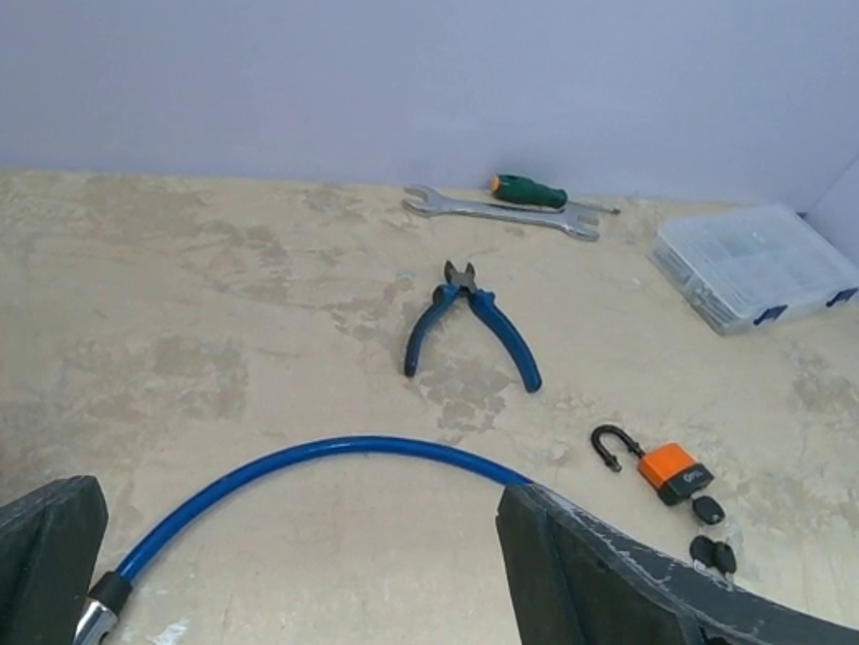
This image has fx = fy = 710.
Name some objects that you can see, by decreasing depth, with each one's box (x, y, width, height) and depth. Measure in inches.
green screwdriver: [490, 174, 130, 42], 30.0 in
metal wrench: [403, 186, 196, 56], 29.3 in
blue pliers: [403, 260, 138, 133], 25.3 in
orange padlock: [589, 425, 125, 80], 22.0 in
black plastic part: [655, 464, 59, 43], 21.6 in
black plastic part: [691, 495, 35, 30], 21.5 in
black plastic part: [89, 571, 44, 44], 16.2 in

